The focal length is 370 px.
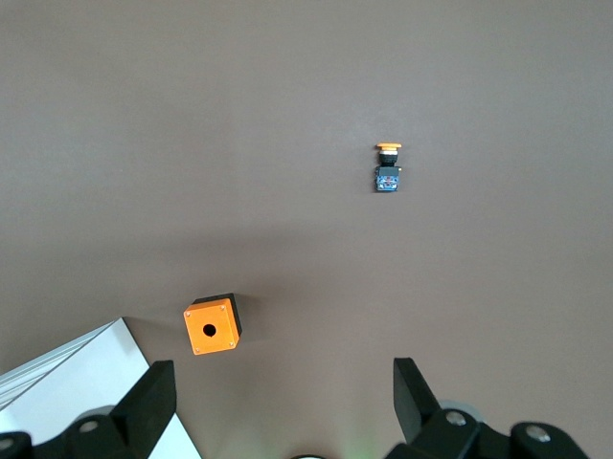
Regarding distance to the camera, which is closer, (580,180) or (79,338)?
(580,180)

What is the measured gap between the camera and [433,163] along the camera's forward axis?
622mm

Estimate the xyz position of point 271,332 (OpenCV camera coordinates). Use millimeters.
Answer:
(-68, 185, 674)

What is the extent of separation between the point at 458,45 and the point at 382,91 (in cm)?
13.9

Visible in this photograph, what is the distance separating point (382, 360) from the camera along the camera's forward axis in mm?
679

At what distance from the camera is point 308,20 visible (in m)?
0.59

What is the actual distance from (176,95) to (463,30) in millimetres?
476

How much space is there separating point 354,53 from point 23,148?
1.916 feet

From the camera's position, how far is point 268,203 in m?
0.64

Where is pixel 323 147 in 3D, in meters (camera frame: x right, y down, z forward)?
(0.024, -0.140, 0.621)

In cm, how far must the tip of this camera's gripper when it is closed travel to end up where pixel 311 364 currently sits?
55.2

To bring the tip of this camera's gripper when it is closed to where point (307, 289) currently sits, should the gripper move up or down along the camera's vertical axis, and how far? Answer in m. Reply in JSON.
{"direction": "down", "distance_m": 0.044}

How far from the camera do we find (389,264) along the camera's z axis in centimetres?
65.0

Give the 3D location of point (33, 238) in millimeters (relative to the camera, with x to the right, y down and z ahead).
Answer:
(-492, 14, 654)

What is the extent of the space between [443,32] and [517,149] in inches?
8.96

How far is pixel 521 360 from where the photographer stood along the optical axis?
2.210 feet

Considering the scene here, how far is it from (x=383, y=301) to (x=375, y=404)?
0.20m

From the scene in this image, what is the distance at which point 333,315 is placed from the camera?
0.67m

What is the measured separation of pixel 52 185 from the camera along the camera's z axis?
64.0cm

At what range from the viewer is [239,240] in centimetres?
64.8

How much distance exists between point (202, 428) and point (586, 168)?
834mm

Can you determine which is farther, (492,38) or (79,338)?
(79,338)

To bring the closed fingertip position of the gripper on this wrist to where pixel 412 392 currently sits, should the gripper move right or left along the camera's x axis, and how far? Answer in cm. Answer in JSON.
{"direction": "right", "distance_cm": 4.5}

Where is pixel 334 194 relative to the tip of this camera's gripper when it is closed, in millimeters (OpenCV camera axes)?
(55, -122, 469)

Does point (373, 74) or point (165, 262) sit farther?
point (165, 262)
